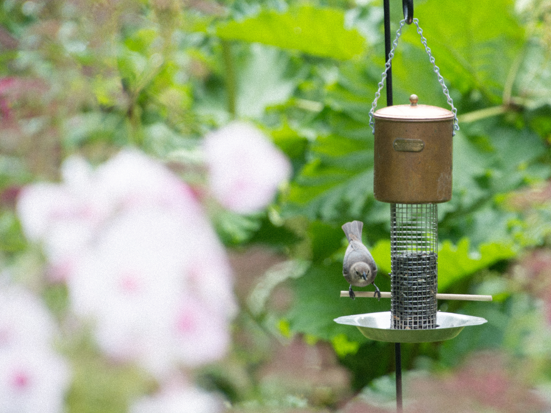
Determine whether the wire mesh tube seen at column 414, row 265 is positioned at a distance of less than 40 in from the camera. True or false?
false

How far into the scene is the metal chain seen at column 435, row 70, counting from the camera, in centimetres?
163.4 cm

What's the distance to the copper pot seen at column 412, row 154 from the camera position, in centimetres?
165.3 cm

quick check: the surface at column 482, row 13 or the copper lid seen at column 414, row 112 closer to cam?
the copper lid seen at column 414, row 112

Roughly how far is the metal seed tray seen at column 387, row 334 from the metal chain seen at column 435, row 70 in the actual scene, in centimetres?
40.9 cm

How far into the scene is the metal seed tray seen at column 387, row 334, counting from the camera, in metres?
1.589 m

